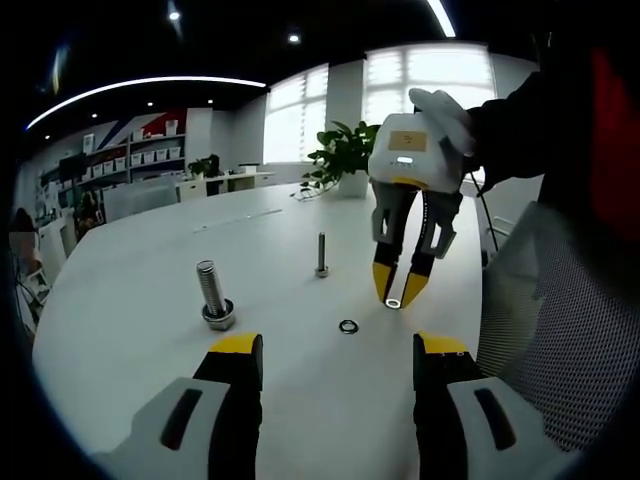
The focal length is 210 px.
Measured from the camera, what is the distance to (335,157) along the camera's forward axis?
2.745 ft

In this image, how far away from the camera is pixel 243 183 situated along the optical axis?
3.142 meters

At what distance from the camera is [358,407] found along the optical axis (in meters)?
0.116

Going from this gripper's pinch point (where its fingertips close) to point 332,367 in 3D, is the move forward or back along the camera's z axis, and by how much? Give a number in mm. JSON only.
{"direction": "forward", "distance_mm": 37}

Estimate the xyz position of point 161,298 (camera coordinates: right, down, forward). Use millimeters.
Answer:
(-224, 71, 203)

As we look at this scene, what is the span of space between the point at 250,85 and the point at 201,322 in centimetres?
542.3

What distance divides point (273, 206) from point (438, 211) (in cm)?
63.0

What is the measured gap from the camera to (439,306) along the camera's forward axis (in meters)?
0.227

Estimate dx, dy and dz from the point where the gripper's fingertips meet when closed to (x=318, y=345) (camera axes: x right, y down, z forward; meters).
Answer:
(-0.016, 0.033, 0.059)

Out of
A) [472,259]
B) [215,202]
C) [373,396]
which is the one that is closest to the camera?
[373,396]

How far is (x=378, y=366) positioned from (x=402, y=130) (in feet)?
0.595

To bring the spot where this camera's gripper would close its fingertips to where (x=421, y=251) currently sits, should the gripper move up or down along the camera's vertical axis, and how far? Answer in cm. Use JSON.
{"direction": "up", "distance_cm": 5.2}

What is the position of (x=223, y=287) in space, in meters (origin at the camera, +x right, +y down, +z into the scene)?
(-0.143, 0.057, 0.248)

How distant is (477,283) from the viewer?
0.896 feet

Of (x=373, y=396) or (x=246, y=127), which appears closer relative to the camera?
(x=373, y=396)

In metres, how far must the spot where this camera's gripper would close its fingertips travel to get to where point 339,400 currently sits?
0.055

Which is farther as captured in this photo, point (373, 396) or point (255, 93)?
point (255, 93)

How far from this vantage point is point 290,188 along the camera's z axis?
3.888ft

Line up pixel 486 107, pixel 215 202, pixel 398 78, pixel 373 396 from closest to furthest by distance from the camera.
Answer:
pixel 373 396
pixel 486 107
pixel 215 202
pixel 398 78

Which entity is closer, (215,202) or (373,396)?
(373,396)

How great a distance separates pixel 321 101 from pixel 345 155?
2932mm

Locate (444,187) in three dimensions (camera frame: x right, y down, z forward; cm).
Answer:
(8.1, -4.1, 13.3)

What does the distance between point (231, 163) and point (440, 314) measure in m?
6.128

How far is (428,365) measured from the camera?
0.075 meters

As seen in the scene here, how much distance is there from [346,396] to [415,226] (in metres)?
0.497

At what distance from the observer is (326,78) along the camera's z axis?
2.763 meters

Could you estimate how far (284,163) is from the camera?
146.71 inches
